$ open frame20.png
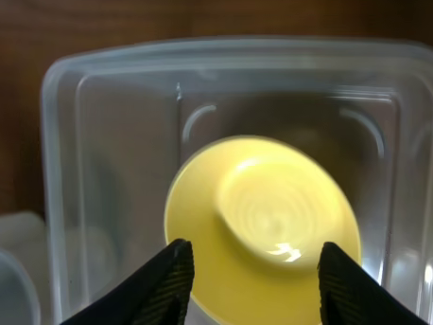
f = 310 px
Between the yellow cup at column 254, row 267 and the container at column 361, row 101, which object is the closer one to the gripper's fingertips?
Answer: yellow cup
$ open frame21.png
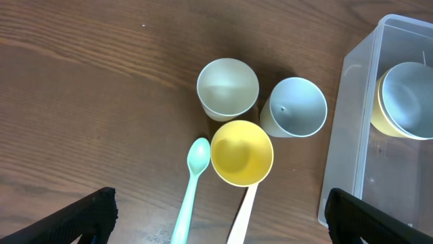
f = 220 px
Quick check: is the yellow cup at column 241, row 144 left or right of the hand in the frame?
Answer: right
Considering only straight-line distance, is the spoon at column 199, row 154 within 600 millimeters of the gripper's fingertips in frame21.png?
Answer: Yes
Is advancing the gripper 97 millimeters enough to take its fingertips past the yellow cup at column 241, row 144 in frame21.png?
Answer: No
